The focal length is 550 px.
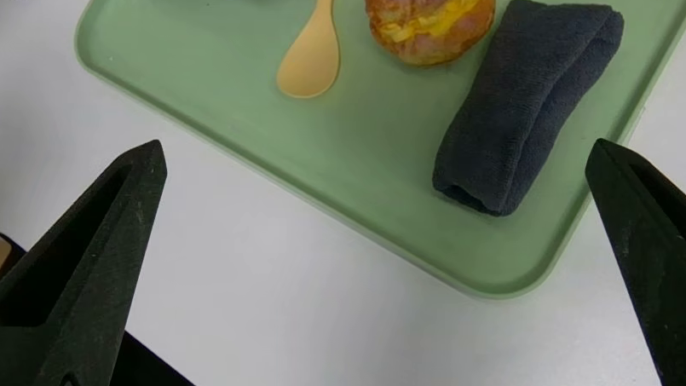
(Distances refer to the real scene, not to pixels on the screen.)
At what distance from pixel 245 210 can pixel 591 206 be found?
0.212m

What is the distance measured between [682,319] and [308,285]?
279 millimetres

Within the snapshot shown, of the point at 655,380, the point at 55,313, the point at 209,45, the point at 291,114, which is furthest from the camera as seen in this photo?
the point at 209,45

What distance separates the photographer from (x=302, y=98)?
370 millimetres

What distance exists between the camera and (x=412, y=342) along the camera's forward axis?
0.328 m

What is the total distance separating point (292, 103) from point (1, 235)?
0.263m

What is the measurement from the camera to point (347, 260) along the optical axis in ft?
1.135

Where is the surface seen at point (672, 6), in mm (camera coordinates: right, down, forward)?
(190, -108, 319)

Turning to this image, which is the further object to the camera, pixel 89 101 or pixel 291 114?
pixel 89 101

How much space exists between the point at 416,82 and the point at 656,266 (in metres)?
0.272

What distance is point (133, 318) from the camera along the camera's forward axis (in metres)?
0.379

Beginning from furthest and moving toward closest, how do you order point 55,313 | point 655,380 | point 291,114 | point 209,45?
point 209,45 > point 291,114 > point 655,380 > point 55,313

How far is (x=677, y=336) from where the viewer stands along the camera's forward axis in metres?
0.086

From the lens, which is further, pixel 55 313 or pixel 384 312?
pixel 384 312

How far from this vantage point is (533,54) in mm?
289

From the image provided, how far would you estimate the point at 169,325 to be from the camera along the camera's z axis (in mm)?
371

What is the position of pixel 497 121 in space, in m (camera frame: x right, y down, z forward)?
(0.080, -0.037, 0.290)

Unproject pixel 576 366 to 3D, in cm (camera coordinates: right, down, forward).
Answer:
(12.6, 9.4, 30.3)

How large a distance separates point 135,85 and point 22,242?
5.87 inches

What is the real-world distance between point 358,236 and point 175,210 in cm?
13.3

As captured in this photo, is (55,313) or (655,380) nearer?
(55,313)

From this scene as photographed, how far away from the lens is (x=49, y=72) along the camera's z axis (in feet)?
1.427

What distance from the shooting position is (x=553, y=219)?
31.8 cm
